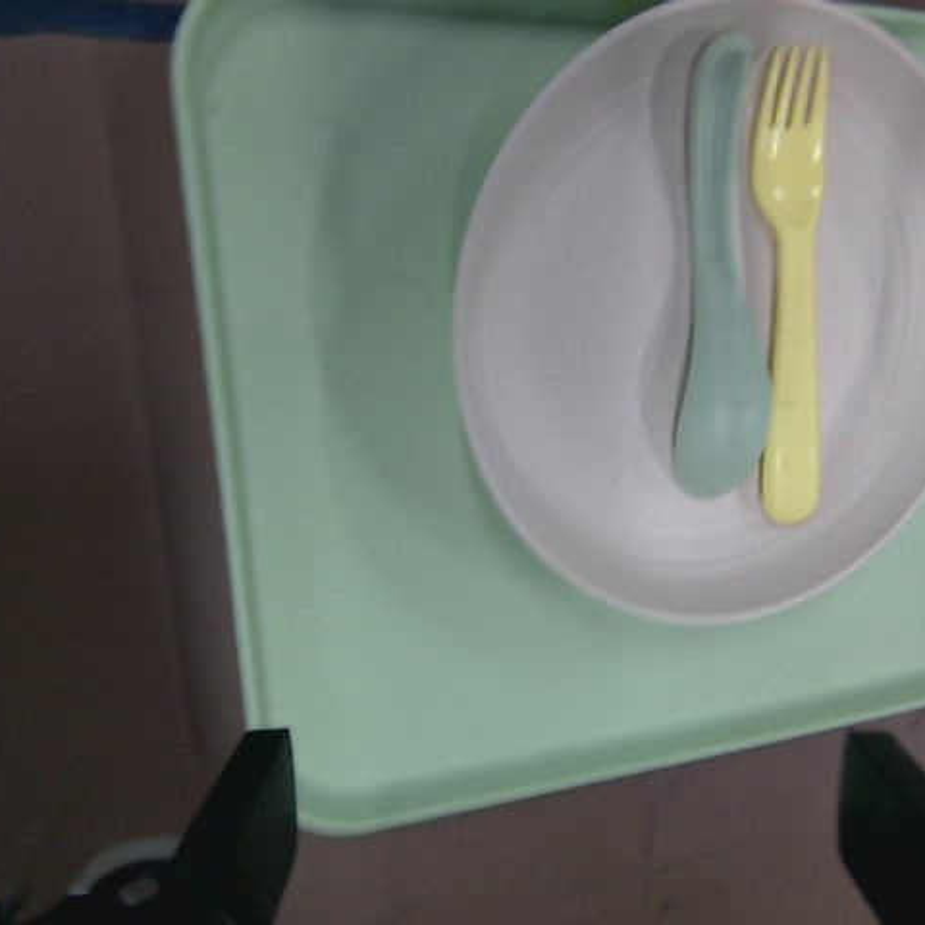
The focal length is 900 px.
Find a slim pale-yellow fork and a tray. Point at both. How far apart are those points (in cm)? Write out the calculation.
Slim pale-yellow fork: at (787, 149), depth ≈ 27.6 cm
Tray: at (444, 679), depth ≈ 29.0 cm
Offset across the image ≈ 19.6 cm
Depth offset = 29.0 − 27.6 = 1.4 cm
Total distance = √(offset across the image² + depth offset²) = √(19.6² + 1.4²) = 19.6 cm
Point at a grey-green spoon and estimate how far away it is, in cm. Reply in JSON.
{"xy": [723, 413], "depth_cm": 29.2}
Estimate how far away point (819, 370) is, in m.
0.318
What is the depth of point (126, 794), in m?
0.259
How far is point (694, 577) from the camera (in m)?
0.310
